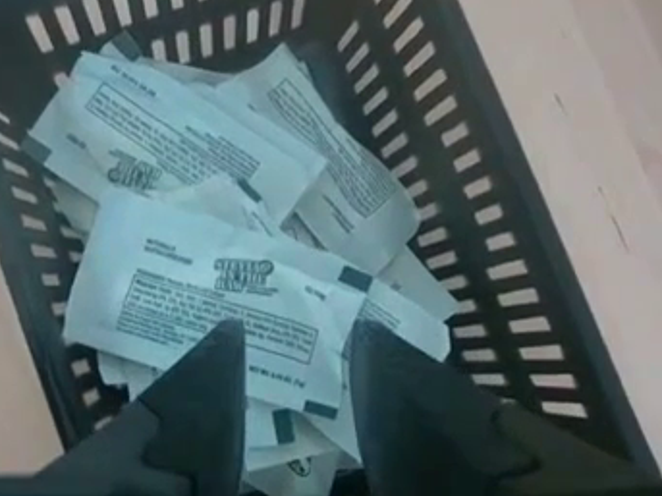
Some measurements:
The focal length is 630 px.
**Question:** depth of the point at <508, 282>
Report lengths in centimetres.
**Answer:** 15.8 centimetres

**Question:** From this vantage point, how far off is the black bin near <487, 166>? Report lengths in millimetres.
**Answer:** 153 millimetres

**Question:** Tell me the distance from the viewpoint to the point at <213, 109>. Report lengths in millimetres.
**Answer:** 148 millimetres

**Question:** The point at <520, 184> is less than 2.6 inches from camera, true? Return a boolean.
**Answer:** False

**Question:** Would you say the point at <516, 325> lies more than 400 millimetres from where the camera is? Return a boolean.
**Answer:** False

